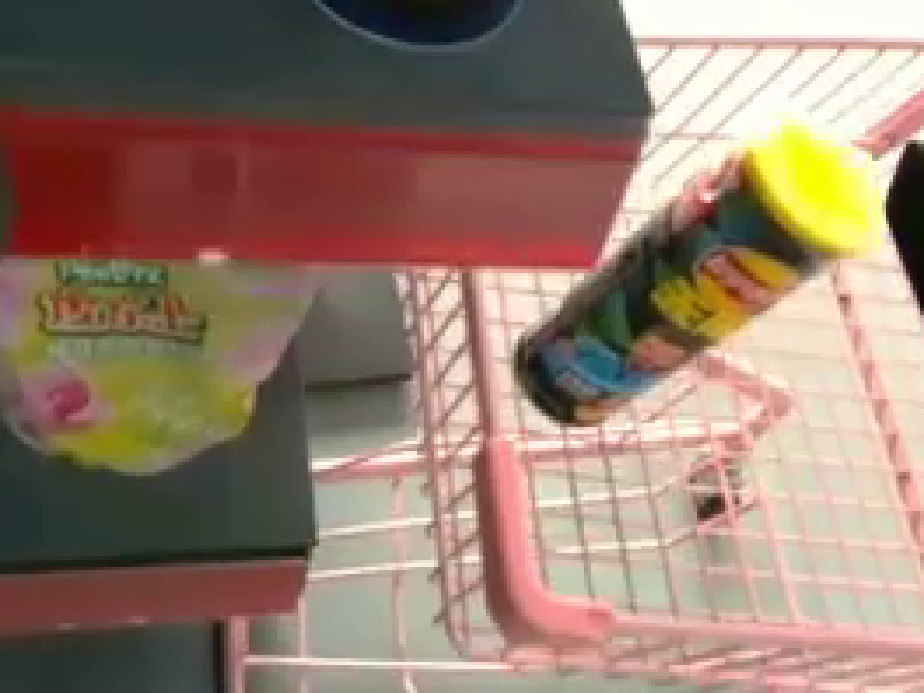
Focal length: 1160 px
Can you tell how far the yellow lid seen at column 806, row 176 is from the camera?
The camera sees the yellow lid seen at column 806, row 176 at a depth of 47 cm.

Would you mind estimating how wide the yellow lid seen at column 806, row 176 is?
In reality, the yellow lid seen at column 806, row 176 is 6 cm wide.

